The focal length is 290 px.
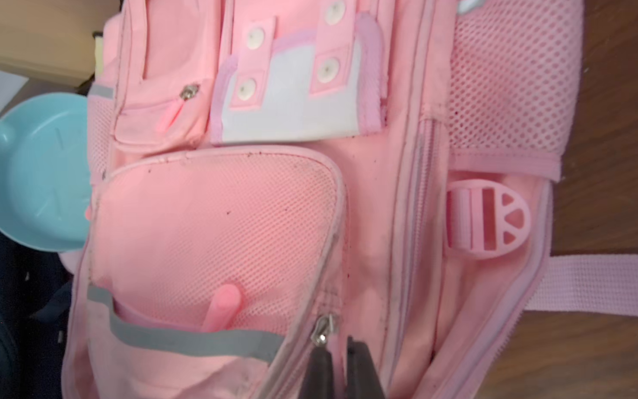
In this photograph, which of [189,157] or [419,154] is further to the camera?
[189,157]

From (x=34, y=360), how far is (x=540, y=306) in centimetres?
46.7

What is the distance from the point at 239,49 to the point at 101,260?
6.82 inches

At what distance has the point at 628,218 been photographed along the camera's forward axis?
161 millimetres

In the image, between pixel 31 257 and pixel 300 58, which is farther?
pixel 31 257

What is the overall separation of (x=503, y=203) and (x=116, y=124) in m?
0.276

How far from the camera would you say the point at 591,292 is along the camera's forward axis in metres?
0.160

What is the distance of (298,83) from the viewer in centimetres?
15.8

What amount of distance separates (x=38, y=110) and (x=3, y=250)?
15.1 cm

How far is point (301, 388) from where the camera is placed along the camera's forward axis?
0.078 meters

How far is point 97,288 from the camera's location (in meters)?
0.204

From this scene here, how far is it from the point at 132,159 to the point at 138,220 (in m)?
0.052

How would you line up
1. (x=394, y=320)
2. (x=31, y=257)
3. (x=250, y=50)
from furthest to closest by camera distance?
(x=31, y=257) → (x=250, y=50) → (x=394, y=320)

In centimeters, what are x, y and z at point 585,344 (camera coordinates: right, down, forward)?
(14.3, 7.2, 15.7)

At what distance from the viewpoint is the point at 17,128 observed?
319mm

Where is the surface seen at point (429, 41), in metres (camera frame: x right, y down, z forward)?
(0.052, -0.070, 0.136)

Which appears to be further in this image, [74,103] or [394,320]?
[74,103]

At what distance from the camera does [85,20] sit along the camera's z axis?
355mm

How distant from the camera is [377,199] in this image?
0.447 ft

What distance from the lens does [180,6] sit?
0.223m

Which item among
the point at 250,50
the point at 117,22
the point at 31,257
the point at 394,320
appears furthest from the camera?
the point at 31,257

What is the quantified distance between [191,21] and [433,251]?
223mm

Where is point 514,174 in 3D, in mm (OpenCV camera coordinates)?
(88, -11, 131)
